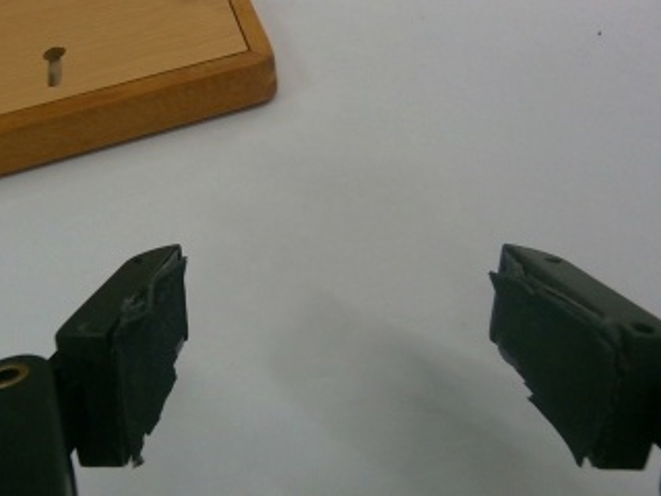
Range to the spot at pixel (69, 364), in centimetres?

The depth of the spot at pixel (69, 364) is 6.3 cm.

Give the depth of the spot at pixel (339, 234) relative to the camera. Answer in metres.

The spot at pixel (339, 234) has a depth from the camera of 0.152 m.

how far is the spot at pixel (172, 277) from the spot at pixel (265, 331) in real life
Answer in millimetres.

Between the spot at pixel (265, 331) and the spot at pixel (172, 277), the distance is 51 mm.

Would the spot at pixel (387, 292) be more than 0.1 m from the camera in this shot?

yes

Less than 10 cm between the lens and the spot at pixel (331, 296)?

no

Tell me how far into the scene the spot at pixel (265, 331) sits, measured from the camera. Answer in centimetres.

Along the camera's viewing axis, the spot at pixel (265, 331) is 13.4 cm out.

